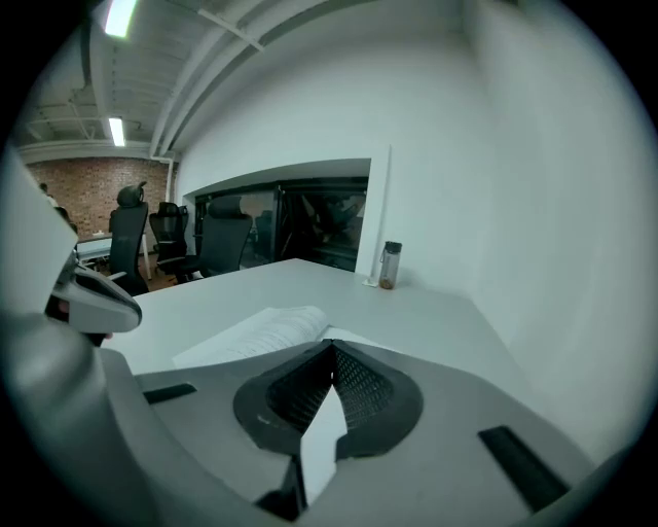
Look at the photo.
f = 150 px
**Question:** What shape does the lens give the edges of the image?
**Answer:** Rounded, with dark corners

**Question:** which one closer to camera, the point at (210, 325) or the point at (246, 131)?
**Answer:** point at (210, 325)

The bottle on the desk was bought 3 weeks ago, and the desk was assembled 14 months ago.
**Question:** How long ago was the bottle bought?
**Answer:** The bottle was bought 3 weeks ago.

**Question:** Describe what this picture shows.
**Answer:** A wide-angle view of an office with a white desk holding an open book and a bottle, with black chairs, a window and a brick wall behind, and grey gripper hardware in the foreground.

**Question:** How far away from the viewer does the book near (269, 331) sit? Give it in centimeters. Digits only.
**Answer:** 25.7

**Question:** From this vantage point, how far off is the point at (245, 149)? Give it in centimeters. Digits only.
**Answer:** 112.1

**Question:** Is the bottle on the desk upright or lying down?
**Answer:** Upright

